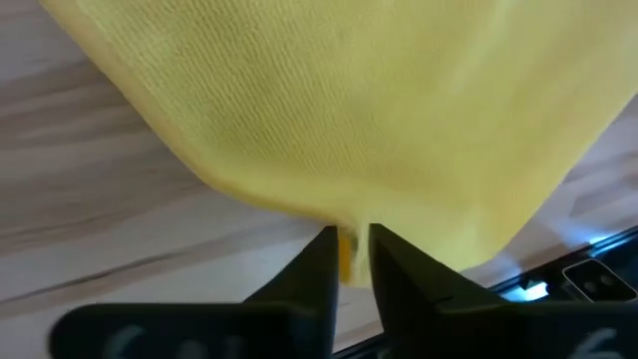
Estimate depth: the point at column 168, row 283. Approx. 6.0 inches.
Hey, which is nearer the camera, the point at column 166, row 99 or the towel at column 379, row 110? The point at column 166, row 99.
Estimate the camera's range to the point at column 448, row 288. Approx. 2.5 inches.
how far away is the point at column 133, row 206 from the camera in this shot Approx. 4.9 inches.
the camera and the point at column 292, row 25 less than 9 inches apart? Yep.
